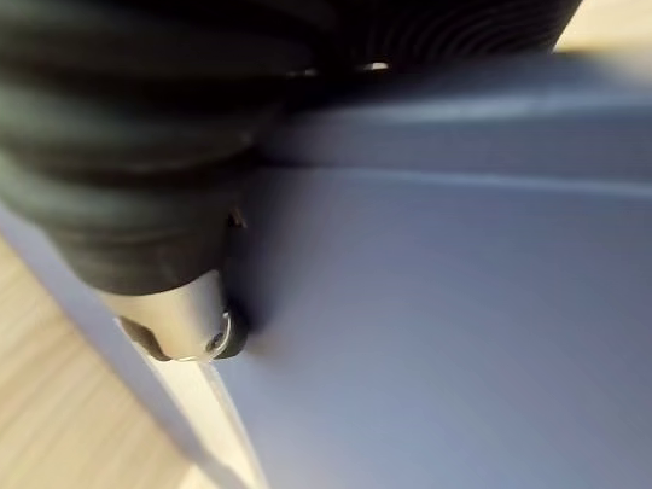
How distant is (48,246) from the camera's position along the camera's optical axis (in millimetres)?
171

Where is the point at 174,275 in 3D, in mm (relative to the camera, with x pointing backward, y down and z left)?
(-81, 7, 32)

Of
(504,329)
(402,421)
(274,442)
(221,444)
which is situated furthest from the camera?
(221,444)

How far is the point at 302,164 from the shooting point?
6.7cm

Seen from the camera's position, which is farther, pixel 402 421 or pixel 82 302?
pixel 82 302

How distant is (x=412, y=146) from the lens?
2.20 inches

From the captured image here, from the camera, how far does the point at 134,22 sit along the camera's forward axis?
4.7 cm

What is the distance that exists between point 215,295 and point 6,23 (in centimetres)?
6.2

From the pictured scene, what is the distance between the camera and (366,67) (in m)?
0.069

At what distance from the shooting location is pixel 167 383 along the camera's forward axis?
16.3 cm

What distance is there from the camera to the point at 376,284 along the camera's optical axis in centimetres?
7.4

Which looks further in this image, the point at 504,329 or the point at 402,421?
the point at 402,421

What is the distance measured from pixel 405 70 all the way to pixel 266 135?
0.025 meters

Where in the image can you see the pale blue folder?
(477, 347)

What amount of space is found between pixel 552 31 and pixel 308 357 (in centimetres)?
8.8

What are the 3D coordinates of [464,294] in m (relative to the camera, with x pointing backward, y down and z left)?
(-0.064, 0.008, -0.023)

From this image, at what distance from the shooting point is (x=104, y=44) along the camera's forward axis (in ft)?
0.158

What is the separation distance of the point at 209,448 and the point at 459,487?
0.158m
